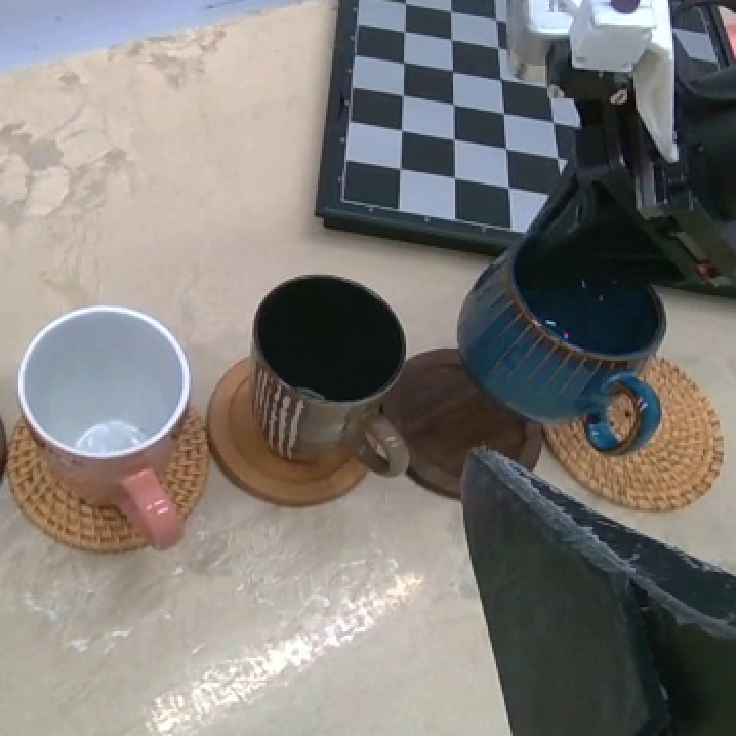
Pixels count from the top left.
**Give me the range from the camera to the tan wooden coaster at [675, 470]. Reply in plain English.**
It's about 43.2cm away.

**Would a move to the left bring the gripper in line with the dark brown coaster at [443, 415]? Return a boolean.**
False

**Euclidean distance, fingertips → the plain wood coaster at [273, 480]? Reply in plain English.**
The plain wood coaster at [273, 480] is 25.5cm away.

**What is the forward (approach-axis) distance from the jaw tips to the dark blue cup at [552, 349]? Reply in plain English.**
Approx. 14.0cm.

